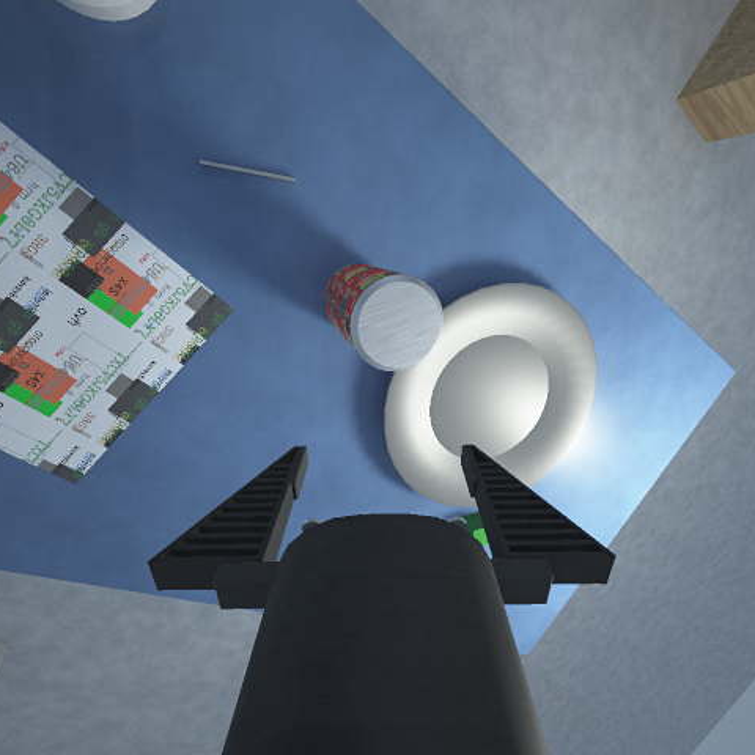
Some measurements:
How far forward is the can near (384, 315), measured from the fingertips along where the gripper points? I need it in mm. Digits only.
115

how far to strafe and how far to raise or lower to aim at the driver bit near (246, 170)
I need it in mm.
left by 106 / up by 116

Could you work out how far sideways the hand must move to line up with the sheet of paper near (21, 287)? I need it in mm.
left by 268

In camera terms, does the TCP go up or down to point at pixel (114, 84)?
up

